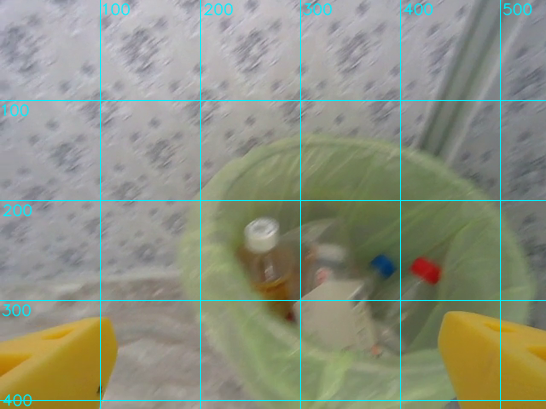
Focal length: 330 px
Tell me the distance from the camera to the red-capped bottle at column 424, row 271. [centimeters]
36.4

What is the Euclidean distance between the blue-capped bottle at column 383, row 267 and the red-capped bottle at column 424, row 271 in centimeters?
7.3

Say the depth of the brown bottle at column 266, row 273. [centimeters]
31.2

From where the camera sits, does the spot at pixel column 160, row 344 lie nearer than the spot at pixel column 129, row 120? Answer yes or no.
No

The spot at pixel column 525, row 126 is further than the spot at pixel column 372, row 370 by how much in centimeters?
14.3

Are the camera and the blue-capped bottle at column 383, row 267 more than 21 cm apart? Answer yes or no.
Yes

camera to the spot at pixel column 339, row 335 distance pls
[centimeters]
32.2

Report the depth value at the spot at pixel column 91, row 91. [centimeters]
36.6

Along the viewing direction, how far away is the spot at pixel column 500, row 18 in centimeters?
34.2

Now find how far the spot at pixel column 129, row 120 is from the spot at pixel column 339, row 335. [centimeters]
33.6

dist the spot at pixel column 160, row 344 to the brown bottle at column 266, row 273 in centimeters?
26.8

